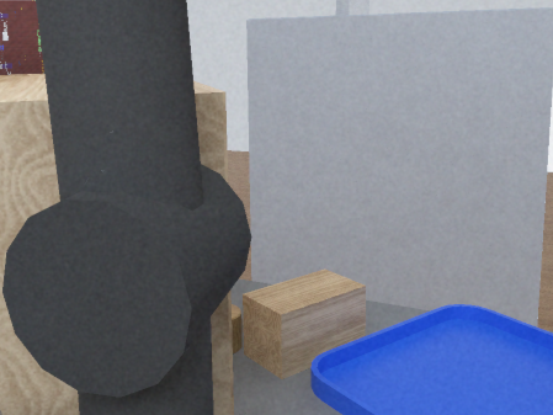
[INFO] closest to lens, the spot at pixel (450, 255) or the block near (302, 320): The block near (302, 320)
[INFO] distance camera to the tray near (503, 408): 17.9 in
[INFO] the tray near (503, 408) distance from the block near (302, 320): 5.8 in
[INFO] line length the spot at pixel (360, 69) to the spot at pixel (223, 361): 61.9 in
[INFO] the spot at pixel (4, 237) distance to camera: 13.2 in
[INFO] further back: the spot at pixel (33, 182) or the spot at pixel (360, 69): The spot at pixel (360, 69)
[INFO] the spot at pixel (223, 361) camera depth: 15.4 in
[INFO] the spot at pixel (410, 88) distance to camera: 71.5 in
